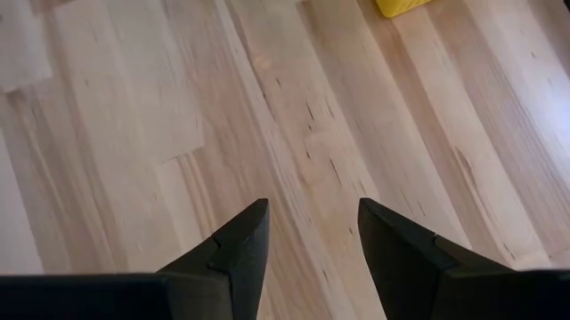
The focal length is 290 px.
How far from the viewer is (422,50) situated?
205mm

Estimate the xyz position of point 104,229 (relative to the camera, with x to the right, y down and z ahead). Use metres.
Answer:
(-0.123, 0.045, 0.189)

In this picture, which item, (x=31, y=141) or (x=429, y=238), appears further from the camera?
(x=31, y=141)

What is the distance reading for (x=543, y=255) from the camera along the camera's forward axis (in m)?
0.189

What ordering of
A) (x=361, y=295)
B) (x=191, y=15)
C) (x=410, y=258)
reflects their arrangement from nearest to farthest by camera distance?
(x=410, y=258)
(x=361, y=295)
(x=191, y=15)

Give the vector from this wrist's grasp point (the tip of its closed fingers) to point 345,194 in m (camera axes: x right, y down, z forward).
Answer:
(0.025, 0.004, 0.084)

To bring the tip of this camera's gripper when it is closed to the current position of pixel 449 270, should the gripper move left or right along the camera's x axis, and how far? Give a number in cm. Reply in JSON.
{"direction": "right", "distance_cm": 2.1}

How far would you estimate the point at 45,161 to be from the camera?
194 millimetres

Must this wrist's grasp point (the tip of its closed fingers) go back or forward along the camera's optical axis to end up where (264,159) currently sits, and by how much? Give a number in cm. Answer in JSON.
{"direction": "forward", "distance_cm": 8.6}

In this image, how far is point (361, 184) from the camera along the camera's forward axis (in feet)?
0.635

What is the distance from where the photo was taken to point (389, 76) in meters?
0.203

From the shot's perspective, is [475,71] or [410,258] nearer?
[410,258]

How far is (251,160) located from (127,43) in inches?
4.86

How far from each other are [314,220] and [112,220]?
5.26 inches

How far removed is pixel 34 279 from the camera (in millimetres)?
35

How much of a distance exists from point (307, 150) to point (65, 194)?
165 mm

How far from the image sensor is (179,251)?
18.8 cm

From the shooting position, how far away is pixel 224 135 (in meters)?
0.197

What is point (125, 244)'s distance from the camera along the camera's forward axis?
0.188 meters

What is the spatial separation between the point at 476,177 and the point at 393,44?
0.358ft

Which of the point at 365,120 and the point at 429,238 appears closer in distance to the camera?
the point at 429,238

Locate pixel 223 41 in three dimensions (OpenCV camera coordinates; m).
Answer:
(-0.048, -0.085, 0.205)

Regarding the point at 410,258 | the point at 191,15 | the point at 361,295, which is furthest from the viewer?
the point at 191,15

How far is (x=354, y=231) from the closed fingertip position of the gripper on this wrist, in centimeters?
9.1

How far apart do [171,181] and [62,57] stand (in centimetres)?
12.0

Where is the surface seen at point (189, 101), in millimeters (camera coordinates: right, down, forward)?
(-71, -41, 199)

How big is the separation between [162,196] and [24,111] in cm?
11.5
